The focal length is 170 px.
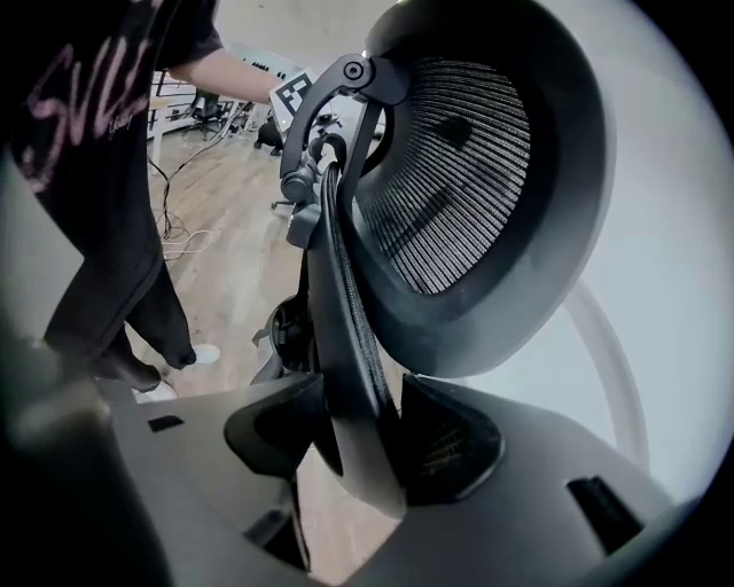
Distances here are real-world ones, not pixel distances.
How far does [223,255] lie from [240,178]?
1.377 metres

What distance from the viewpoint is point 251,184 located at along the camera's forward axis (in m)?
1.703

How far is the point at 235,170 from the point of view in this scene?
1657mm

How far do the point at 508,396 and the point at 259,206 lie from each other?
2749mm

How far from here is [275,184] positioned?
2003 millimetres

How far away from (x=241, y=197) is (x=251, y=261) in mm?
944

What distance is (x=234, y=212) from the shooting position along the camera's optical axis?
131.3 centimetres

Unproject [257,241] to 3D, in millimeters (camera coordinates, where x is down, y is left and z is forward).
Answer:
(-431, 951, 1314)

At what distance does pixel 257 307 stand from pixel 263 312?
1.93 inches

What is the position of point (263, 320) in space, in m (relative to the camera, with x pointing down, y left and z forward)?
(0.187, 0.672, 1.005)

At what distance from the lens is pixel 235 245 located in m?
1.155

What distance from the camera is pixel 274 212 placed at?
166.6cm

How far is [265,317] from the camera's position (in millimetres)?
1028

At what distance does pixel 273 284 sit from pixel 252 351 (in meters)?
0.513

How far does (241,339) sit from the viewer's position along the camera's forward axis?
861 mm

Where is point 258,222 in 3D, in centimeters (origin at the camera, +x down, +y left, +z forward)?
(-65.7, 105.0, 144.0)

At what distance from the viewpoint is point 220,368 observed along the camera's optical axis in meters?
0.707
